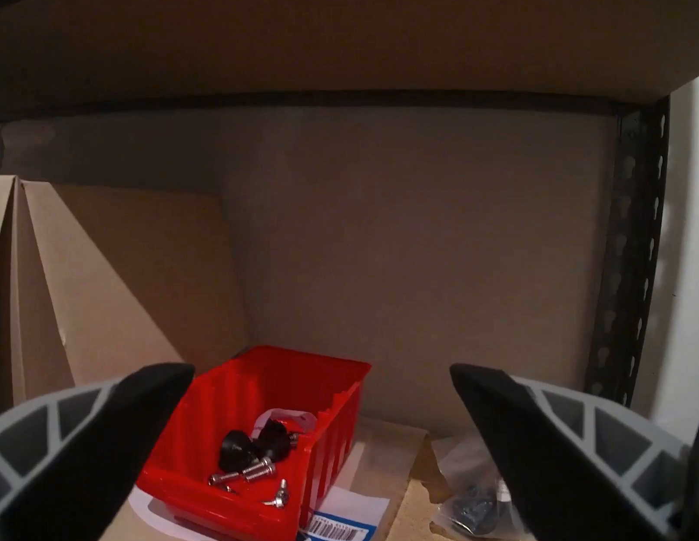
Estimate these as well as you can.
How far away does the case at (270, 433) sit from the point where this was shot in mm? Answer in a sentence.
The case at (270, 433) lies at roughly 310 millimetres from the camera.
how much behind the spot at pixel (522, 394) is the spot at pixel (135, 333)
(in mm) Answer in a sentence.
How much farther the spot at pixel (135, 333) is than the spot at pixel (522, 394) from the camera: 218 millimetres.
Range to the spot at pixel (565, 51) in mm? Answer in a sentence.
The estimated depth of the spot at pixel (565, 51) from the camera is 273 millimetres.
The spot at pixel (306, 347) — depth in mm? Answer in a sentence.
The range from the camera to the spot at pixel (306, 347) is 513 millimetres.
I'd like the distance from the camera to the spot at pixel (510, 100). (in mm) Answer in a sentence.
The spot at pixel (510, 100) is at a depth of 403 millimetres.
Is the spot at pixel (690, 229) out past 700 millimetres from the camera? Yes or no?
No
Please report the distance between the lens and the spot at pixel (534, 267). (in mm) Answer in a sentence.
Along the camera's viewing axis, the spot at pixel (534, 267) is 439 millimetres out.
